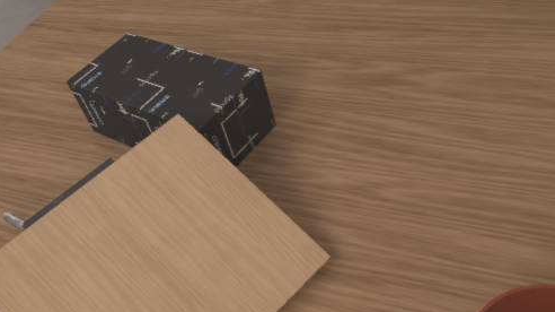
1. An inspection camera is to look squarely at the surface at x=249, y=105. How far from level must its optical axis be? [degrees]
about 0 deg
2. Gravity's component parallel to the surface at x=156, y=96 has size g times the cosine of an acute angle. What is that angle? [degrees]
about 90 deg
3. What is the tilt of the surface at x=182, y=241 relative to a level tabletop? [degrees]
about 27 deg
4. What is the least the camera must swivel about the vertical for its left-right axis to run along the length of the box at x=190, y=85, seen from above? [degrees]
about 36 deg
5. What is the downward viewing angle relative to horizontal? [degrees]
about 42 deg
